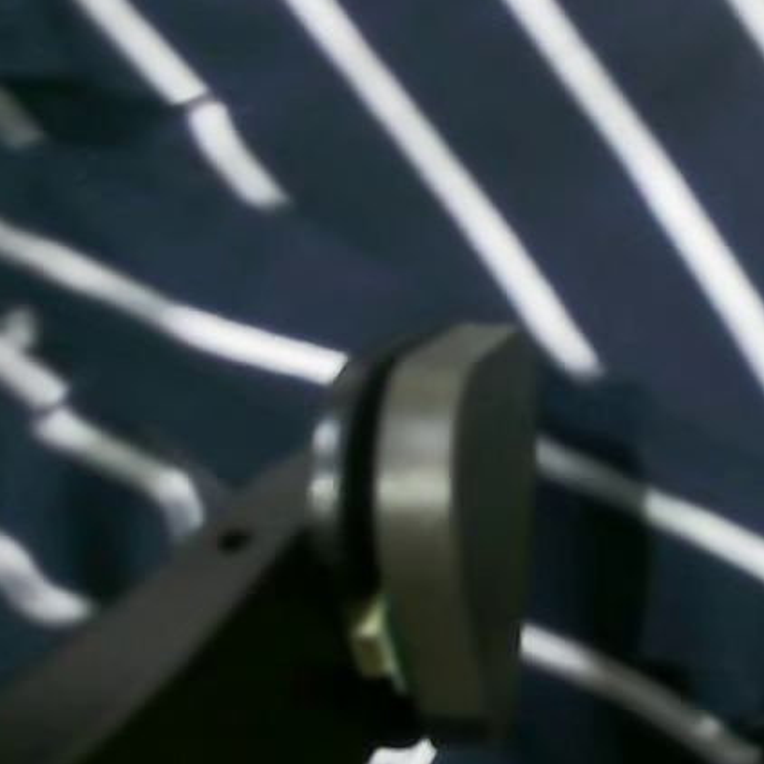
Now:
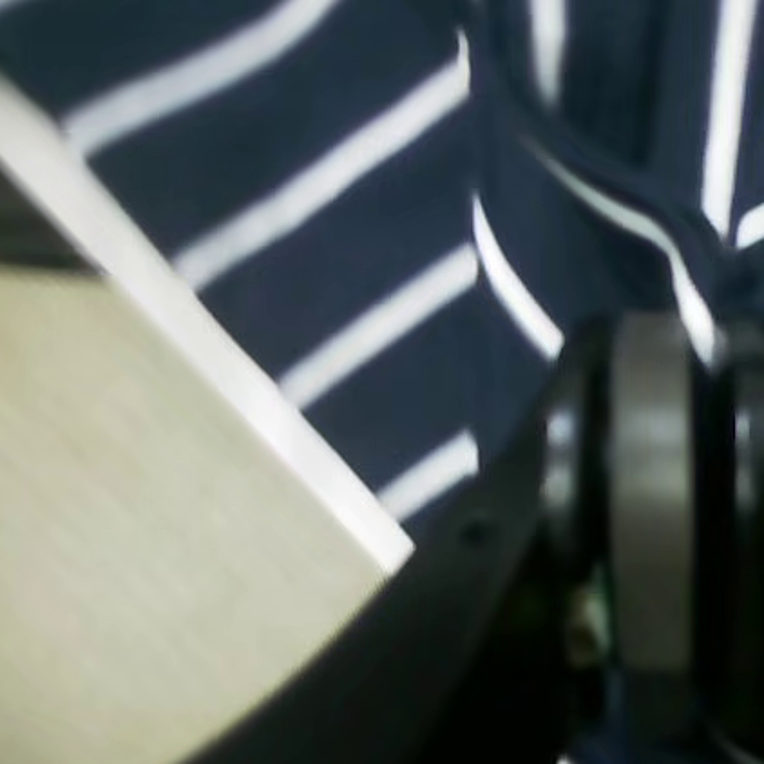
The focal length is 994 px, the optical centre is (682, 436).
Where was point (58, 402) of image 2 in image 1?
out of view
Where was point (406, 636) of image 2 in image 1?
on the gripper
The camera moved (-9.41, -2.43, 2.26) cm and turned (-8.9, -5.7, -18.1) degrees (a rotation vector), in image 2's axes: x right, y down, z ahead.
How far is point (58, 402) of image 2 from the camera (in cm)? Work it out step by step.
Same point in image 1: out of view, so can't triangulate
Estimated depth ≈ 106.2 cm
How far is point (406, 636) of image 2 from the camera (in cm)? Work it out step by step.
Same point in image 1: it moves with the camera, so can't triangulate
Estimated depth ≈ 7.1 cm
